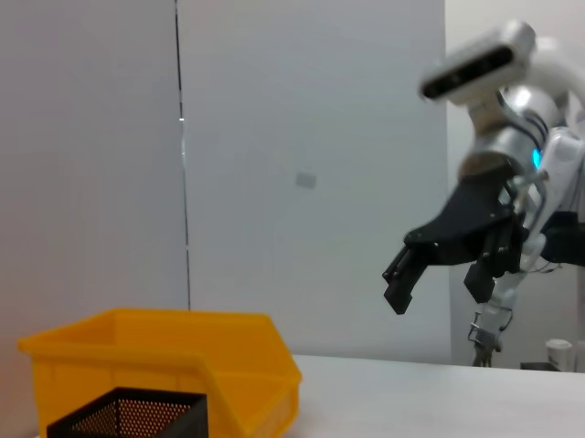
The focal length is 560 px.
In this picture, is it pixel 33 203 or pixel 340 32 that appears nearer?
pixel 33 203

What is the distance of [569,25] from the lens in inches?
92.60

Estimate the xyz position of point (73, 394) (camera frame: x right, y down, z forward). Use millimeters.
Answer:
(-182, 149, 482)

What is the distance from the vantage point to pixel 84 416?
0.36 metres

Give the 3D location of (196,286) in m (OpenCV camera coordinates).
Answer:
(-0.143, 0.105, 0.890)

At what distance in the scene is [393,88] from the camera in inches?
30.78

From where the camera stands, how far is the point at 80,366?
1.555 ft

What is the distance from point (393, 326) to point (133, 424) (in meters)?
0.49

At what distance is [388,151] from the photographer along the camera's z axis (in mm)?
791

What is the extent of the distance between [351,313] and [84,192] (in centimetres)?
40.9

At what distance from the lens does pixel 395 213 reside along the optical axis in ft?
2.61

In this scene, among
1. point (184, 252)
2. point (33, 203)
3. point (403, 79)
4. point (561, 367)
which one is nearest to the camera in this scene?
point (33, 203)

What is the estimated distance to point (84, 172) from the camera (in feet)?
2.18

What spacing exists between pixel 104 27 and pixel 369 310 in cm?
52.5

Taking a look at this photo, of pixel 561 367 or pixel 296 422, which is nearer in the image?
pixel 296 422

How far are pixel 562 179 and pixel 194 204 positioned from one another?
4.247 feet

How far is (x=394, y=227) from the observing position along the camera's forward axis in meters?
0.80

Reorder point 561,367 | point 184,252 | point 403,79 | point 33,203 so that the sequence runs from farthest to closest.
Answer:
1. point 561,367
2. point 184,252
3. point 403,79
4. point 33,203

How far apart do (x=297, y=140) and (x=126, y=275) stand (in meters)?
0.31

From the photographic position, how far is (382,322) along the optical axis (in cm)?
81.4

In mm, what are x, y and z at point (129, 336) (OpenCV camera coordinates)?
(-169, 124, 602)

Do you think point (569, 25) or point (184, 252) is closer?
point (184, 252)

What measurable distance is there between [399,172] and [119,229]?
15.42 inches
